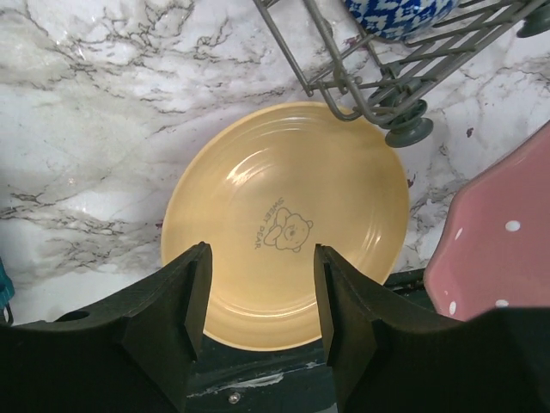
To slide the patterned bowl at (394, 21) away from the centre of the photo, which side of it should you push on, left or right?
Left
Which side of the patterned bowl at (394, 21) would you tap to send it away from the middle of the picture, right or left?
Left
